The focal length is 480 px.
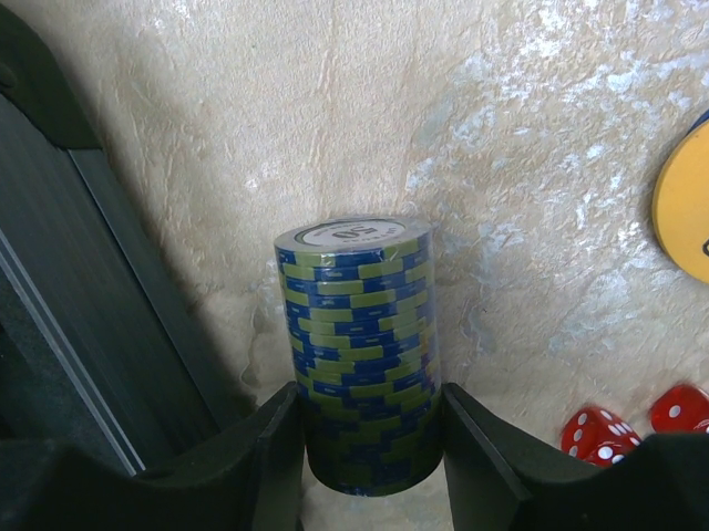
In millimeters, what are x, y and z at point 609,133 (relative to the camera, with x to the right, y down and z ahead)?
(68, -35, 123)

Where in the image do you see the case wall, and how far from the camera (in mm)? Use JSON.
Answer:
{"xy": [70, 288], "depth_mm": 115}

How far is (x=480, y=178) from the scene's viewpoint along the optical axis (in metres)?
0.133

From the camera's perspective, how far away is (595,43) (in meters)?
0.118

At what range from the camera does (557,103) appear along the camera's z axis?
0.124 metres

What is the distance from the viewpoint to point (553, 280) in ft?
0.451

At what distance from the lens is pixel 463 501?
0.105 meters

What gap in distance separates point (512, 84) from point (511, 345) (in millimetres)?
76

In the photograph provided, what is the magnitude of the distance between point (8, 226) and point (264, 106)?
68 millimetres

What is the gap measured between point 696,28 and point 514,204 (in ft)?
0.197

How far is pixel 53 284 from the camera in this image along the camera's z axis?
11.1 cm

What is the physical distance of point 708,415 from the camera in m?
0.126

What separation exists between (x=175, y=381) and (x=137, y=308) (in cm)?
2.3

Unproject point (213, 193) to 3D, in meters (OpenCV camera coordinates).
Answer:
(-0.042, -0.022, 0.148)

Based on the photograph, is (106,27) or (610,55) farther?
(106,27)

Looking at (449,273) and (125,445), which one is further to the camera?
(449,273)

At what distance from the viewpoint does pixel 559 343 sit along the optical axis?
0.468 ft
